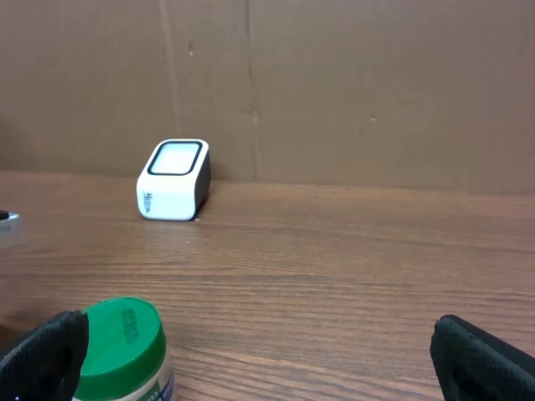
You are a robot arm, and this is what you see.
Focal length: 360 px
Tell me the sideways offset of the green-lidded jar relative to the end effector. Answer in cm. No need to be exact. Left 8 cm.
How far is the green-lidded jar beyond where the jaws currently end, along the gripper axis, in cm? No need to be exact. Approximately 8 cm.
